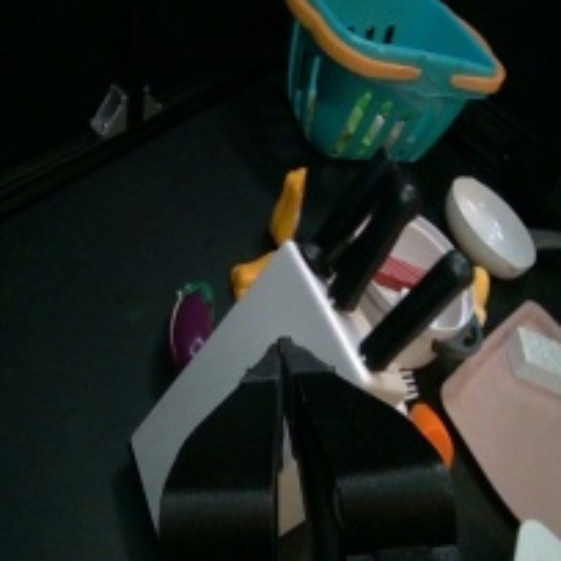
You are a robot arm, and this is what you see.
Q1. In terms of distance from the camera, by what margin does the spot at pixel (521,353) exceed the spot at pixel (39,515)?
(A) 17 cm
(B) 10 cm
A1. (A)

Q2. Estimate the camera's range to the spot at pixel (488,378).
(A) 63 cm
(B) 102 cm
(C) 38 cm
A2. (C)

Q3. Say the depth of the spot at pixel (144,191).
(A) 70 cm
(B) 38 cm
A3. (B)

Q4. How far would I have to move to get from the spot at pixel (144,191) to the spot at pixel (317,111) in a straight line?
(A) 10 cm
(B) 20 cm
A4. (B)

